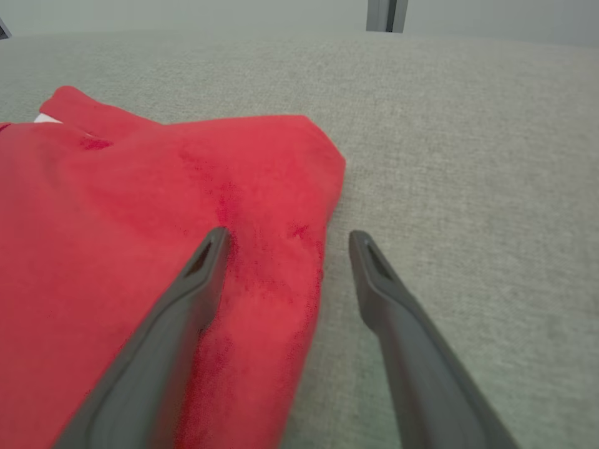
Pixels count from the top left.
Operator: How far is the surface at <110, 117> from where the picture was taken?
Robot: Approximately 16.6 cm
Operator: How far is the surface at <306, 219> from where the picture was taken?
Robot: Approximately 10.7 cm
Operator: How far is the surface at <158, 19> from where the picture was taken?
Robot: Approximately 62.8 cm
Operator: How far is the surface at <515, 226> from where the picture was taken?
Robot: Approximately 12.4 cm
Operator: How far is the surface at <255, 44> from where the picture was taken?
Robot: Approximately 26.5 cm
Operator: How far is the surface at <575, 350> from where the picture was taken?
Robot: Approximately 9.6 cm
